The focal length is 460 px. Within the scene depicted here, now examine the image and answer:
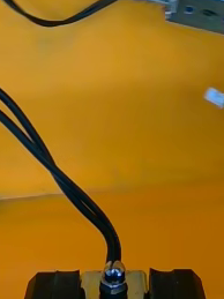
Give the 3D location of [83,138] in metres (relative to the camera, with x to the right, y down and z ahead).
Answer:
(-0.013, -0.006, 0.213)

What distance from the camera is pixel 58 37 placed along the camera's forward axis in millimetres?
187

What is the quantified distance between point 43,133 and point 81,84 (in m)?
0.03

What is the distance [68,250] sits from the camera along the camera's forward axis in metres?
0.20

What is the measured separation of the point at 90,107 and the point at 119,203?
0.161 ft

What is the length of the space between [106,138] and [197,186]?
0.05 metres

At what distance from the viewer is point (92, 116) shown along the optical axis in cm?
20.7

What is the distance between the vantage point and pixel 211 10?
0.17 m

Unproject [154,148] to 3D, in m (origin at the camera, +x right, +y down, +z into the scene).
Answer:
(0.020, -0.001, 0.215)

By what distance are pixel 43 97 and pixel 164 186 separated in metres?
0.07

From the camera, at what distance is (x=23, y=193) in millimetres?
230

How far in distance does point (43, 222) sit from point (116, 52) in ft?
0.28

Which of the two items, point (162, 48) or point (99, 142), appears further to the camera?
point (99, 142)

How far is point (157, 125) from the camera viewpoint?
0.21 meters

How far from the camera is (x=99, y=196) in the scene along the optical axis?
22.8 cm

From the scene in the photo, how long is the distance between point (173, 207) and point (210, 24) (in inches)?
3.44

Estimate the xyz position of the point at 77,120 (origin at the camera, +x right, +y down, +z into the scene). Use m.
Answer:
(-0.016, -0.014, 0.209)

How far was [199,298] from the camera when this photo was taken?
0.10 metres

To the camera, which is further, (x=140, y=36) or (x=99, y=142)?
(x=99, y=142)

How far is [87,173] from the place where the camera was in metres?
0.22
